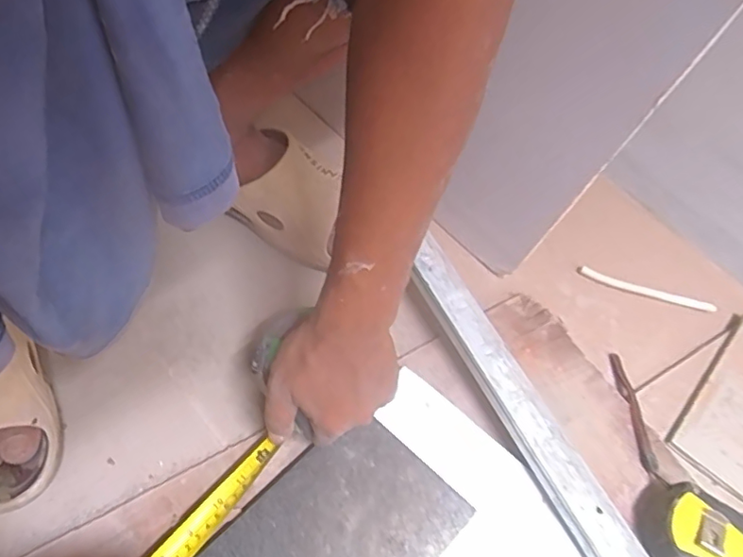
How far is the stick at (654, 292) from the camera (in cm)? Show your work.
Edge pixels: (576, 270), (716, 312)
Actual size ≈ 15.1 cm
Apparent size = √((716 − 576)² + (312 − 270)²) = 146 px
Focal length ≈ 550 px
Distance = focal length × actual size / apparent size = 550 × 15.1 / 146 = 56.9 cm
